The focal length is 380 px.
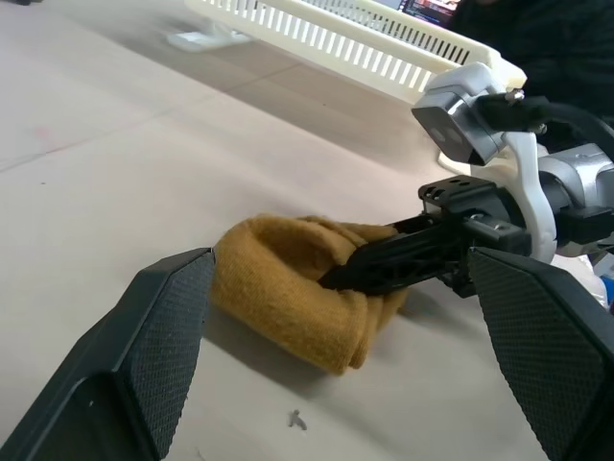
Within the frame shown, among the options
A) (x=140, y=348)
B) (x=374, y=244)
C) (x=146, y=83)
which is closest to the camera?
(x=140, y=348)

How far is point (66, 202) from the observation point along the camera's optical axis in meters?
0.208

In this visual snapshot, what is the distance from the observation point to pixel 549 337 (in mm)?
68

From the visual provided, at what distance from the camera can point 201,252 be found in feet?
0.309

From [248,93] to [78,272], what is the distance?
28.6 centimetres

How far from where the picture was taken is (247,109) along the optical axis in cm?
37.2

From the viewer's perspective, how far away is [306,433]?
14.8 centimetres

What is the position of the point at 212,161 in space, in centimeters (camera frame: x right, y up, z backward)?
(-7.1, 5.3, -28.2)

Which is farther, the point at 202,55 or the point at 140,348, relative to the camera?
the point at 202,55

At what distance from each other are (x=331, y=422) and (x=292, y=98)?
355 mm

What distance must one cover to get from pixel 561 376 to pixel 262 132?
1.027 ft

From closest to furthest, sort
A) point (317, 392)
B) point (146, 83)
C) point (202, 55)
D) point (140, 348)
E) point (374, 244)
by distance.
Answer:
point (140, 348)
point (317, 392)
point (374, 244)
point (146, 83)
point (202, 55)

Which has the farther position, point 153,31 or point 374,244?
point 153,31

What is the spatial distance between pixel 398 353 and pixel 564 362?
0.129m

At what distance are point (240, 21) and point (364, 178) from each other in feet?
0.683

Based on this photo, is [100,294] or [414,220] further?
[414,220]

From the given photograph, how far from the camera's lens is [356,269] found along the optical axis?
186 millimetres

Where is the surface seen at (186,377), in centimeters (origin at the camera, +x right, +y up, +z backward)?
(-2.6, -3.1, -8.0)

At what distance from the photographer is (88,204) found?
0.695 feet

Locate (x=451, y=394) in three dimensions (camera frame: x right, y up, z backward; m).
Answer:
(0.068, -0.077, -0.179)

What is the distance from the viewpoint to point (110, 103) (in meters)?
0.308

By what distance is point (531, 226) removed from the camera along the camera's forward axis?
176mm

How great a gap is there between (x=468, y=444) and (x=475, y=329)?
0.230ft
